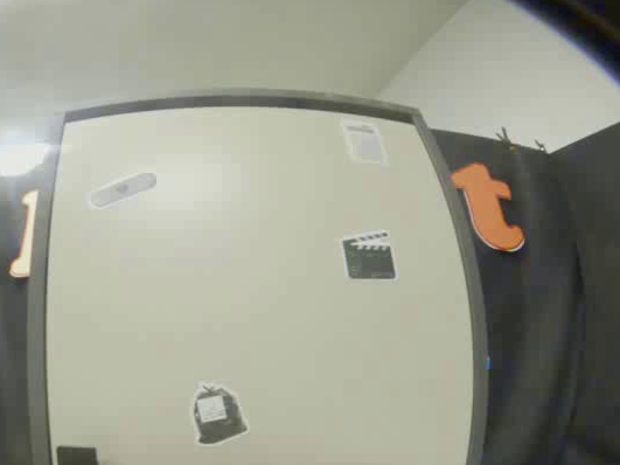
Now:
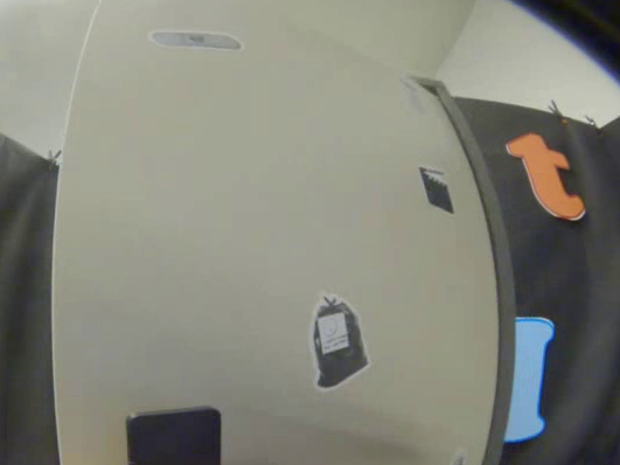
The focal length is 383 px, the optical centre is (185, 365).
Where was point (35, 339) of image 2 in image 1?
out of view
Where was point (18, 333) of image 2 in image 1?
out of view
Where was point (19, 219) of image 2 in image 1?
out of view
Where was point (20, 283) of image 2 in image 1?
out of view
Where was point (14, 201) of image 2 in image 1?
out of view
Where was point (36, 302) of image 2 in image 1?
out of view
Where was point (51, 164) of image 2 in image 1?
out of view
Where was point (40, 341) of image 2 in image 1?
out of view
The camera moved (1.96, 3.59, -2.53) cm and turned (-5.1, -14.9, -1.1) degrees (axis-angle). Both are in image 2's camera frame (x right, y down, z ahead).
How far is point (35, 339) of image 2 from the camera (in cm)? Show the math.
In image 1: out of view, so can't triangulate
Depth ≈ 97.9 cm
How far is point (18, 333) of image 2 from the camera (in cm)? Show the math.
In image 1: out of view, so can't triangulate
Depth ≈ 93.5 cm
